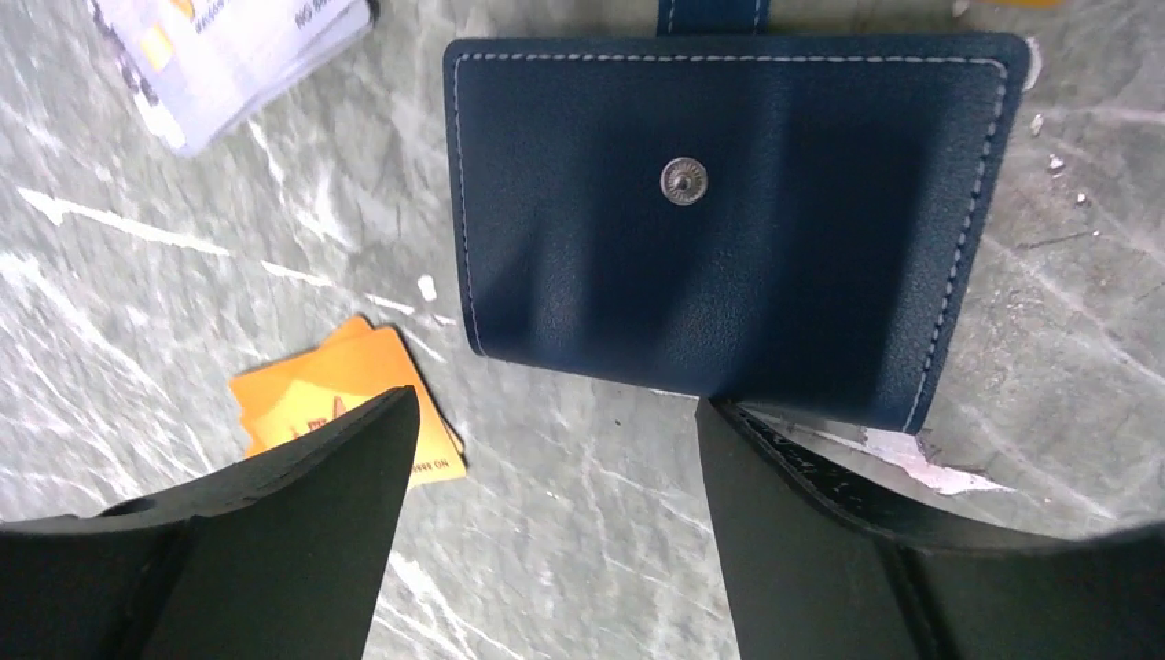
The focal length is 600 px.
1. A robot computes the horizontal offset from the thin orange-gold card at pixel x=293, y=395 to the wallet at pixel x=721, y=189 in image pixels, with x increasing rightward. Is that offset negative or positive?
Positive.
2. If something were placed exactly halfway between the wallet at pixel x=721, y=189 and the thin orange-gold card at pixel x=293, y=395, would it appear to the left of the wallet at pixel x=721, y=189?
Yes.
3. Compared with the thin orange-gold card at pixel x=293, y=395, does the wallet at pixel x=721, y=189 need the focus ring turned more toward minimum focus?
Yes.
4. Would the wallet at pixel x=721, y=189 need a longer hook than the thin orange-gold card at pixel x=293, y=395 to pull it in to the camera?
No.
